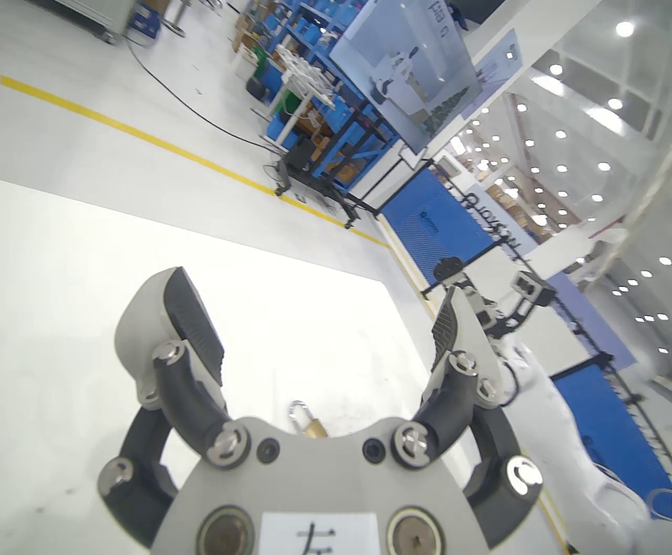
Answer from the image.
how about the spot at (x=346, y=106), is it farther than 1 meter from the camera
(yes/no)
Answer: Yes.
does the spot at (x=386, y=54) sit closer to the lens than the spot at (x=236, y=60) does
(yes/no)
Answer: Yes.
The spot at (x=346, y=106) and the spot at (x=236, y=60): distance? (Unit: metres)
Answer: Straight-line distance, the spot at (x=346, y=106) to the spot at (x=236, y=60): 2.10 meters.
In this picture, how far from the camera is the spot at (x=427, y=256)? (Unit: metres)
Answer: In this image, the depth of the spot at (x=427, y=256) is roughly 3.43 meters.
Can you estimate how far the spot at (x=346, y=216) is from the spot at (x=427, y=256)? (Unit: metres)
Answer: Taking depth into account, the spot at (x=427, y=256) and the spot at (x=346, y=216) are 1.25 meters apart.
